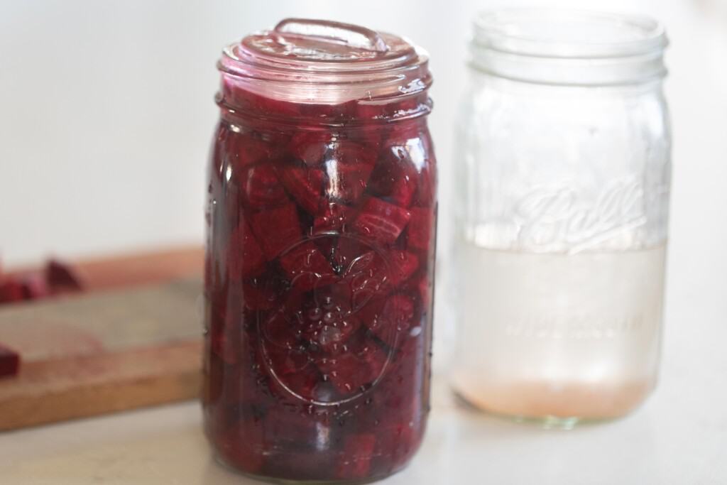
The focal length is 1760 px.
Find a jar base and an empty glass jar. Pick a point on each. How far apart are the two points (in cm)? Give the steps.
Jar base: pixel (558, 407), depth ≈ 79.7 cm
Empty glass jar: pixel (559, 216), depth ≈ 78.6 cm
Offset in the image plane ≈ 8.6 cm
Depth offset = 79.7 - 78.6 = 1.1 cm
Straight-line distance = sqrt(offset in the image plane^2 + depth offset^2) = sqrt(8.6^2 + 1.1^2) = 8.7 cm
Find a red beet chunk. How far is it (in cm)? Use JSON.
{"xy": [353, 368], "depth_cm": 71.4}
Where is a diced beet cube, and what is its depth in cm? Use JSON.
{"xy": [348, 170], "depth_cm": 69.7}
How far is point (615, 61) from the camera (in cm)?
77.0
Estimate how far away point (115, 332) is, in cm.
85.4
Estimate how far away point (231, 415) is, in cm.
72.9
